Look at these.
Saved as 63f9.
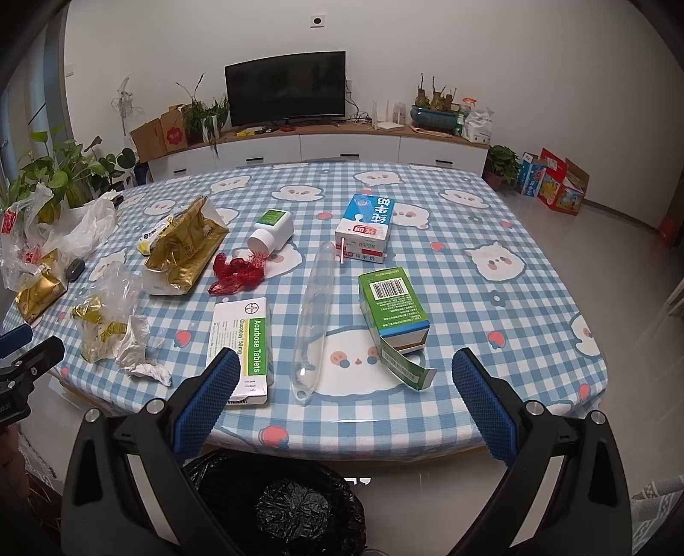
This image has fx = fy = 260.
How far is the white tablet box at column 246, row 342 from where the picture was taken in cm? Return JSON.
{"result_cm": 23}

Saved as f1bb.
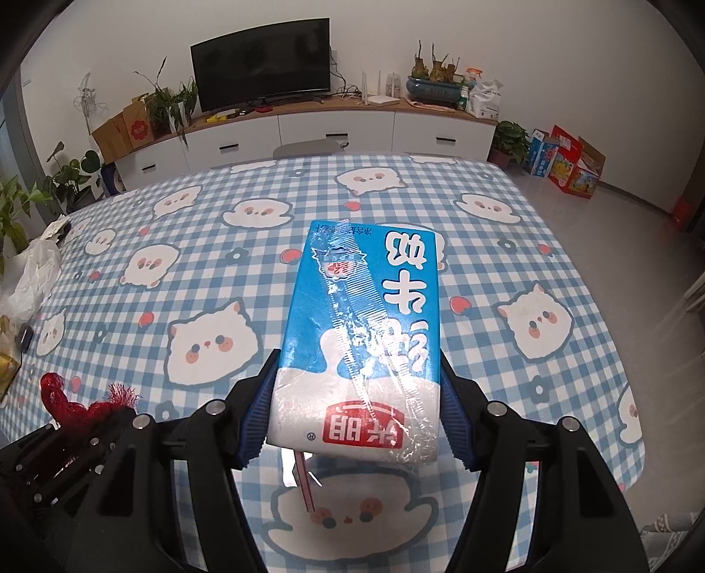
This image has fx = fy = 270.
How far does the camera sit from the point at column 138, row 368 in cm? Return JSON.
{"result_cm": 20}

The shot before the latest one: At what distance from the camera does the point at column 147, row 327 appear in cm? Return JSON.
{"result_cm": 22}

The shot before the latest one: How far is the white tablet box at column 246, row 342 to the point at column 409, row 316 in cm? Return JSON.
{"result_cm": 15}

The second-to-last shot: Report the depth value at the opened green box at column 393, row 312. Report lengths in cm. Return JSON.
{"result_cm": 23}

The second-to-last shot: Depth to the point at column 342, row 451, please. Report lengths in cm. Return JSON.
{"result_cm": 19}

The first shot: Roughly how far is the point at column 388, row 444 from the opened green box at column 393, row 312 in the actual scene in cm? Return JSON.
{"result_cm": 12}

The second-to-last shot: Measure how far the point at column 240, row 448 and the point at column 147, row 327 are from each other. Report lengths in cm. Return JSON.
{"result_cm": 16}

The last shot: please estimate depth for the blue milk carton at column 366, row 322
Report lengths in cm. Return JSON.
{"result_cm": 11}

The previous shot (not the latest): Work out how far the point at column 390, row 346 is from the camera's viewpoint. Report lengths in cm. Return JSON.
{"result_cm": 21}

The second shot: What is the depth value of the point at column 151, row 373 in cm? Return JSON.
{"result_cm": 20}

